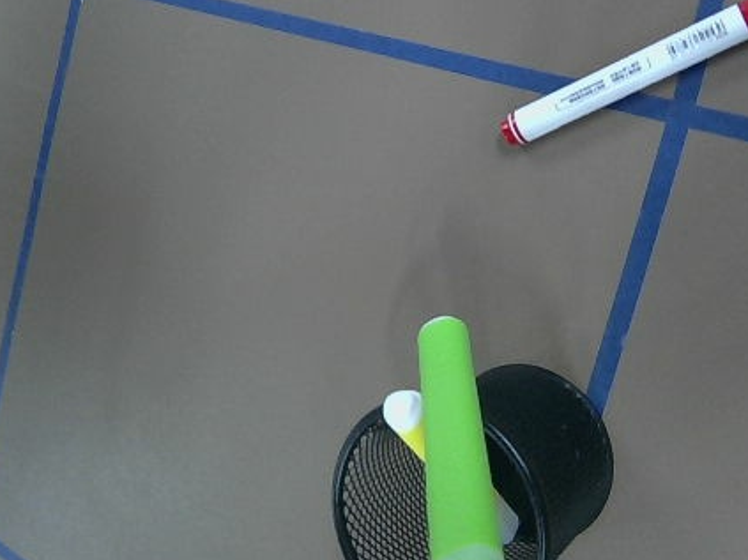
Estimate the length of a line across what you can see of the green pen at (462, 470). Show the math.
Physical size ≈ 1.7 cm
Edges: (427, 476), (488, 466)
Size in the image = sqrt((488 - 427)^2 + (476 - 466)^2) = 62 px
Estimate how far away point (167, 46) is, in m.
0.515
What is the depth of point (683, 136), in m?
0.365
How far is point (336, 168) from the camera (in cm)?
45.3
